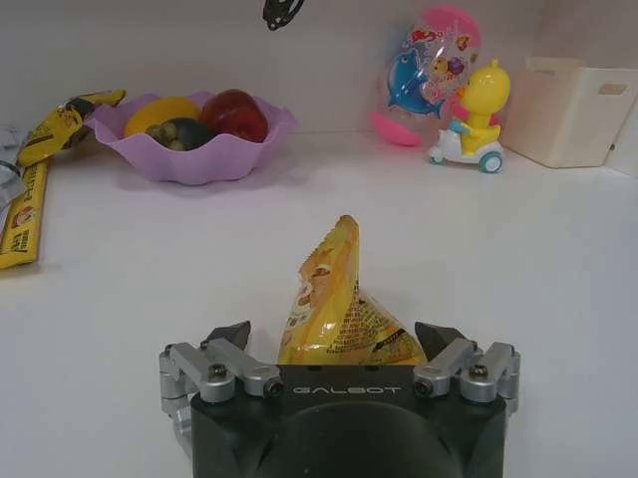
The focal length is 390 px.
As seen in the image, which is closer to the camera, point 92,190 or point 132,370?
point 132,370

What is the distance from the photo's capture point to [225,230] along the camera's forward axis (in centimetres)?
32.2

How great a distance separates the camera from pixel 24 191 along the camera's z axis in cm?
33.8

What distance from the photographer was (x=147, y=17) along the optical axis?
0.452 meters

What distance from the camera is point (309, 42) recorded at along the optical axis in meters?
0.513

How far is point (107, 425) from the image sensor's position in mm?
173

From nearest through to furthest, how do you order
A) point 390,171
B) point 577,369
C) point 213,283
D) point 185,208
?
1. point 577,369
2. point 213,283
3. point 185,208
4. point 390,171

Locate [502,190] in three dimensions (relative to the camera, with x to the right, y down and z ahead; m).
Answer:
(0.211, -0.057, 0.433)

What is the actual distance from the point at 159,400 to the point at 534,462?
17.2 cm

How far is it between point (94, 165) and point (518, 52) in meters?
0.629

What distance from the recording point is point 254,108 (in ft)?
1.428

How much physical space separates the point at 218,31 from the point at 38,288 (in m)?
0.376

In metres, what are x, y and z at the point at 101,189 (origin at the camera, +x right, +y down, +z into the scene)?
(-0.205, -0.050, 0.374)

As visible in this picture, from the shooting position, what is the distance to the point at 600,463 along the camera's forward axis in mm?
168

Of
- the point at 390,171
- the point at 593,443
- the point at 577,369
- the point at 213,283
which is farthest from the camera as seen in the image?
the point at 390,171

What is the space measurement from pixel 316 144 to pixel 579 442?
43.8 cm

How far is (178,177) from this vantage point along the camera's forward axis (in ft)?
1.238

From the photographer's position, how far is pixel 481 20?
0.562 m

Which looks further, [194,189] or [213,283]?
[194,189]

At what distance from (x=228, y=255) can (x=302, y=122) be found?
336 mm

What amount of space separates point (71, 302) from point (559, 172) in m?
0.542

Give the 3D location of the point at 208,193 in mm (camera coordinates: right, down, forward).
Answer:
(-102, -47, 381)

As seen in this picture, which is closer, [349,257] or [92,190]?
[349,257]
